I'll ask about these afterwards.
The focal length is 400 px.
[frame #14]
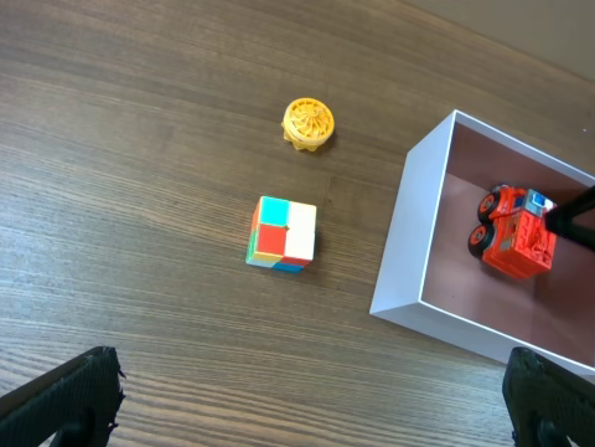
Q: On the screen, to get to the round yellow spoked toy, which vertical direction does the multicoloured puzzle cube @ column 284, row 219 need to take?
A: Up.
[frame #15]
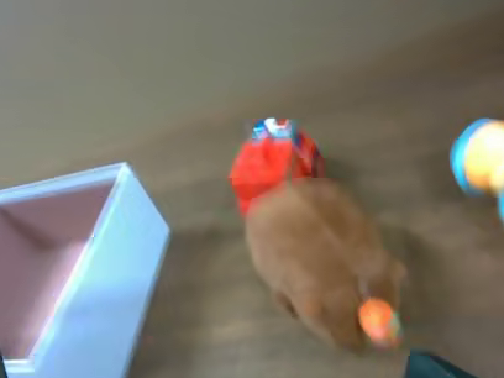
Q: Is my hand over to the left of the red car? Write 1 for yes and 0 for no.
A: 1
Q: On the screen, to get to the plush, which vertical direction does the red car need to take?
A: Down.
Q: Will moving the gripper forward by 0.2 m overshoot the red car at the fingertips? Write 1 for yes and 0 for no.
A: 0
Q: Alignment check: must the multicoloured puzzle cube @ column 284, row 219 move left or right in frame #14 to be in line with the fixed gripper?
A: Right.
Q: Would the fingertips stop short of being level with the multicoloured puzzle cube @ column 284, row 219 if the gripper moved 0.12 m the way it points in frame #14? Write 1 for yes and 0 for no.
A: 1
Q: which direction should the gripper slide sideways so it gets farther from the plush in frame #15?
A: Left.
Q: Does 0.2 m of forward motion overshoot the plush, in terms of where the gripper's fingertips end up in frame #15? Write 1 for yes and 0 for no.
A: 1
